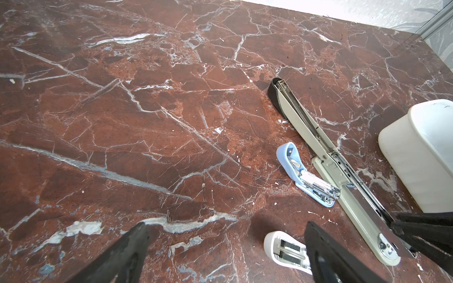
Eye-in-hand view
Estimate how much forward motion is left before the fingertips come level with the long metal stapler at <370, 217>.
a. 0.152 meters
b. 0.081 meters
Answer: b
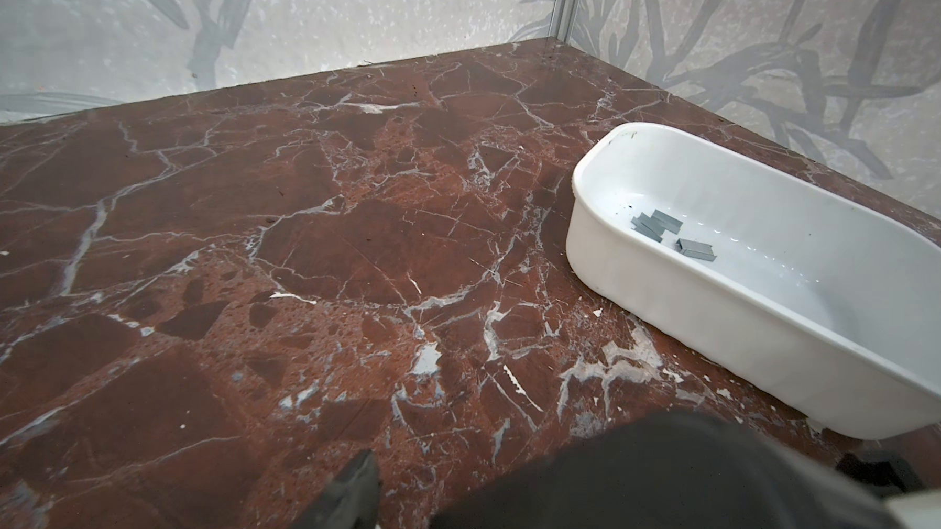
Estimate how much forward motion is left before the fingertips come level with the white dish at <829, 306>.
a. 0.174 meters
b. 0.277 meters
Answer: a
